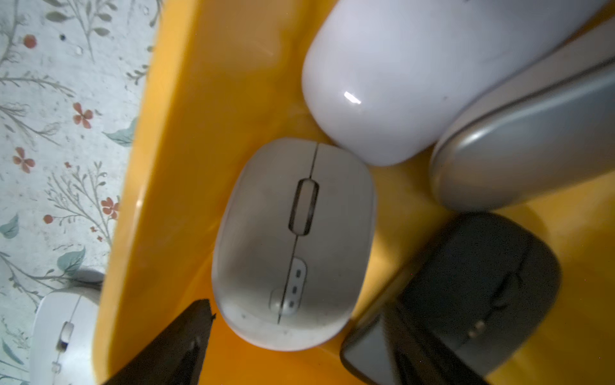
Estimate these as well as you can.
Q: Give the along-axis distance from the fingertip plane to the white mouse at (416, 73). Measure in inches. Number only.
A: 0.5
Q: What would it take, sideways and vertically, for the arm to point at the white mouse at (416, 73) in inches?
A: right: 1.4, up: 3.5
